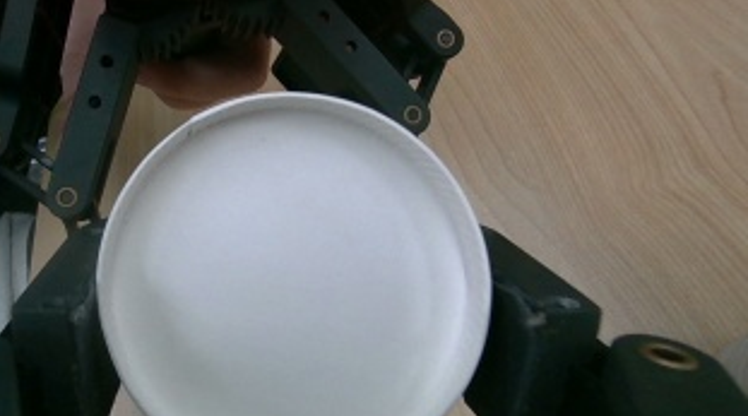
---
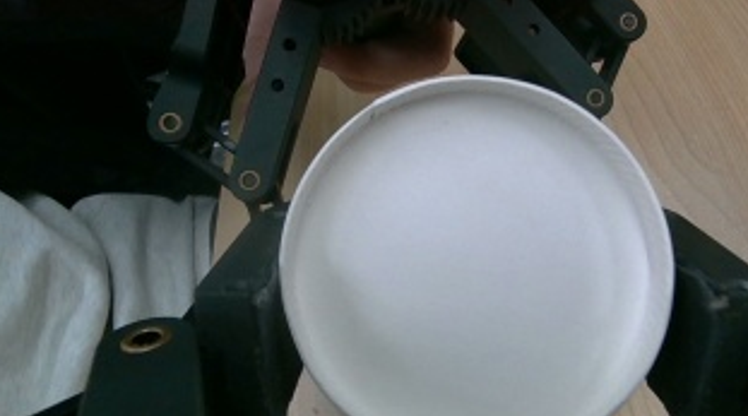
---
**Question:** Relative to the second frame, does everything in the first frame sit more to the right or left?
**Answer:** left

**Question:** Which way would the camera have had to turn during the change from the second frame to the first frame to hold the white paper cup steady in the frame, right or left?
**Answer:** left

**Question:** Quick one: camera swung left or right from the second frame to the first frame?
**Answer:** right

